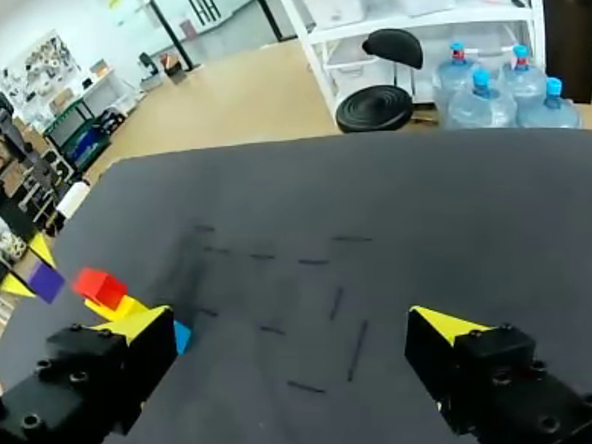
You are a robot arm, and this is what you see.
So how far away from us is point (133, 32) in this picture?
About 358 centimeters.

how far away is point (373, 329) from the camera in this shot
About 27 centimeters.

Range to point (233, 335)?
About 32 centimeters.

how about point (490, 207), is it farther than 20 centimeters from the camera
Yes.

